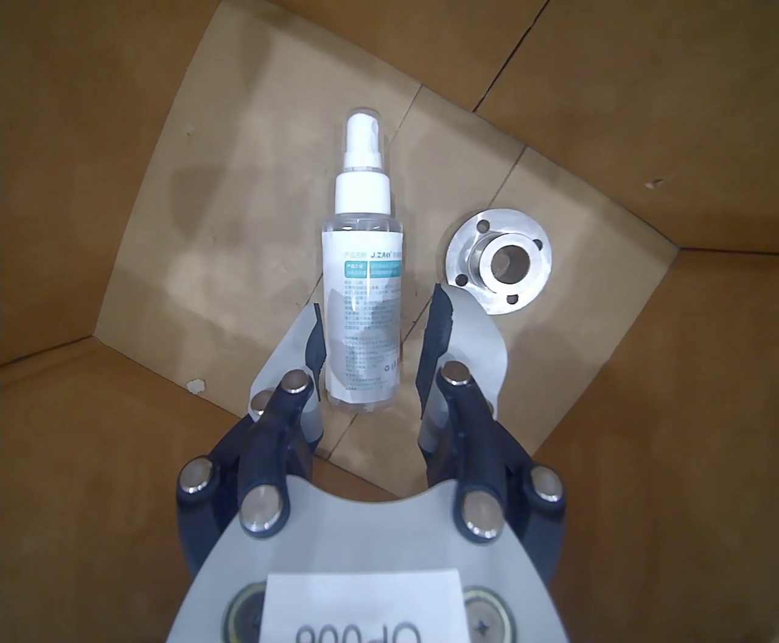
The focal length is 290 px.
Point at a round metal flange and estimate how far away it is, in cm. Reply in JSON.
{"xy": [509, 267], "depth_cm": 15.7}
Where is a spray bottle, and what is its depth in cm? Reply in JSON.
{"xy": [361, 240], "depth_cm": 12.7}
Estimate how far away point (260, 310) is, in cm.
17.2
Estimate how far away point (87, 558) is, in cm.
8.9
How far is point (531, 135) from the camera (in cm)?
13.7
